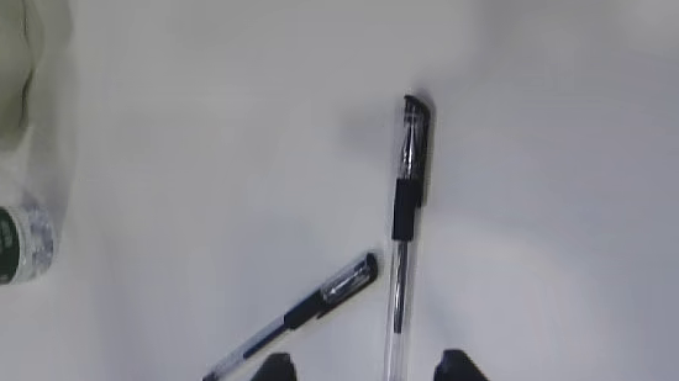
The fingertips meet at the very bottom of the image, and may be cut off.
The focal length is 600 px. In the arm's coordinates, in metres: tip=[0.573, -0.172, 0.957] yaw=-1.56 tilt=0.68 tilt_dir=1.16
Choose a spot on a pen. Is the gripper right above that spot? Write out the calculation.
Pen: pixel (359, 274)
Where the gripper would land: (584, 251)
Error right in the picture ≈ -0.105 m
Error up in the picture ≈ -0.022 m
Picture right, in the arm's axes = (cos(yaw), sin(yaw)) = (cos(-1.56), sin(-1.56)) = (0.011, -1.000)
Picture up, in the arm's axes = (-sin(yaw), cos(yaw)) = (1.000, 0.011)
Move = error right × picture right + error up × picture up = -0.105 × (0.011, -1.000) + (-0.022) × (1.000, 0.011) = (-0.023, 0.105) m
Goal = tip + move = (0.573, -0.172) + (-0.023, 0.105) = (0.550, -0.067) m
Distance to move = √((-0.023)² + 0.105²) = 0.107 m
Lined up (within 0.02 m)? 0.107 ≥ 0.02, so no
